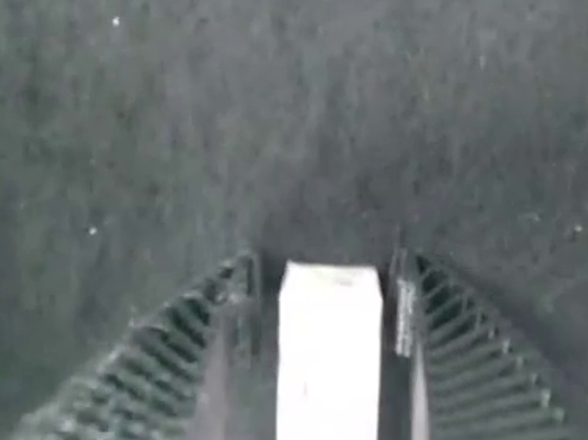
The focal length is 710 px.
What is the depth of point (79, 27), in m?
0.128
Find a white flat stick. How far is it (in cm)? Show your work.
Location: (328, 414)
Edge pixels: (277, 415), (379, 418)
Apparent size = √((379 - 277)² + (418 - 415)²) = 102 px
Actual size ≈ 1.7 cm
Distance = focal length × actual size / apparent size = 710 × 1.7 / 102 = 11.8 cm
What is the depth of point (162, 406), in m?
0.092
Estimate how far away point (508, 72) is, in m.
0.122
